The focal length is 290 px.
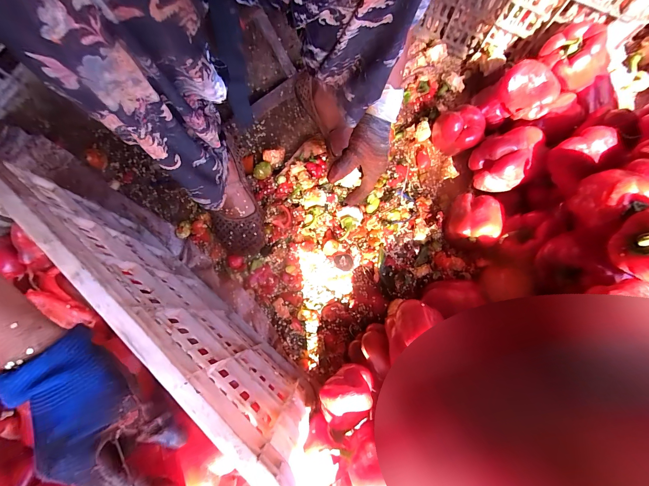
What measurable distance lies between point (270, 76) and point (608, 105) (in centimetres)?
64.1

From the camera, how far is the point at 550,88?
480mm

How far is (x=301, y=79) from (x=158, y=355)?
0.474 metres

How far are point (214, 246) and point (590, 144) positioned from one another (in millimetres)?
634

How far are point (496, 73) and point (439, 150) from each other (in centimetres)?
18.6

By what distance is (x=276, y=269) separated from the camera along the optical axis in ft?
1.768

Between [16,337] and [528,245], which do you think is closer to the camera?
[16,337]

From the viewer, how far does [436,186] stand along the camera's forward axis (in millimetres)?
574

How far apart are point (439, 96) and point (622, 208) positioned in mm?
398

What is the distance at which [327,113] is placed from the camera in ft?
1.525

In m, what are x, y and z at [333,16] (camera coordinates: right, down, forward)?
(0.006, -0.157, 0.197)

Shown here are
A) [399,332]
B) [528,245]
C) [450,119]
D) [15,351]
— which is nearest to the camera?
[15,351]

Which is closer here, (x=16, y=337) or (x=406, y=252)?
(x=16, y=337)

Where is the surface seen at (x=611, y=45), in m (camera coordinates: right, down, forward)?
(0.491, -0.339, 0.489)

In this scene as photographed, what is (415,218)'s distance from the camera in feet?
1.746

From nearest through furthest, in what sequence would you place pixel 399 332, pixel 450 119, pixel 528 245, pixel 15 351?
1. pixel 15 351
2. pixel 399 332
3. pixel 528 245
4. pixel 450 119

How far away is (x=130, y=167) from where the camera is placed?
1.910 ft

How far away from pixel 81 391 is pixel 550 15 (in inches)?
32.47

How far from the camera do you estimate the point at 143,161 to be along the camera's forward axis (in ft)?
1.917

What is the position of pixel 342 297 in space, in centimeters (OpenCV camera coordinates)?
(3.1, 9.8, 51.0)

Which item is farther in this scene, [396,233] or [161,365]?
[396,233]

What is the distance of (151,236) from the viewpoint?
539 mm

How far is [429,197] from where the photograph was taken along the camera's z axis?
561 mm
